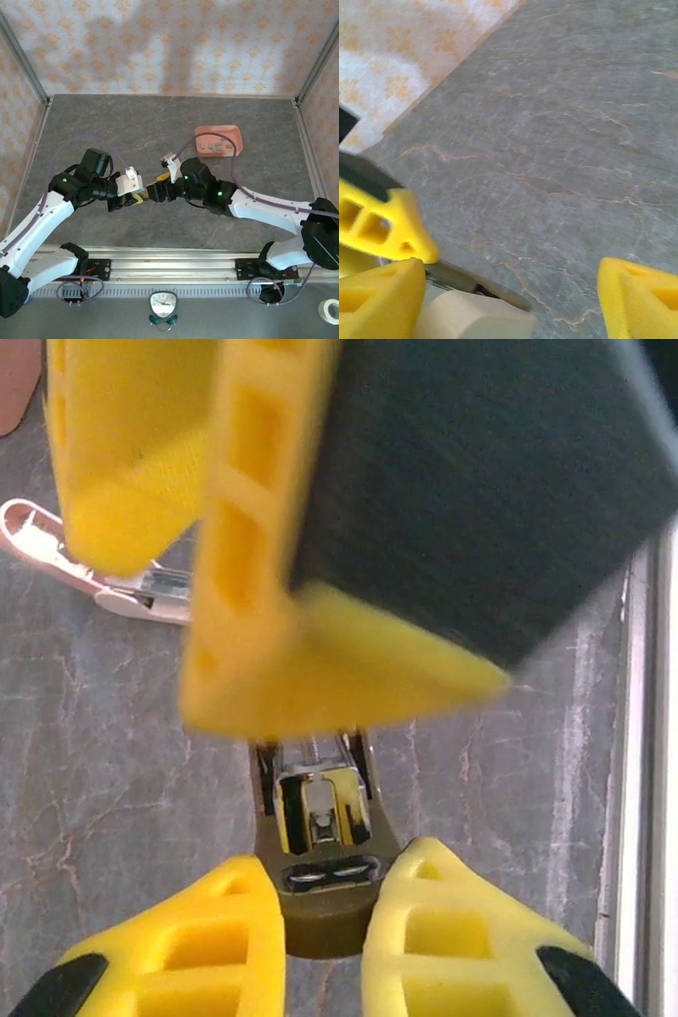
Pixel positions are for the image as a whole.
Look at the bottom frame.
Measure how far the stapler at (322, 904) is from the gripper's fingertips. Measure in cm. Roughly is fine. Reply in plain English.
The gap between the jaw tips and the stapler at (322, 904) is about 2 cm.
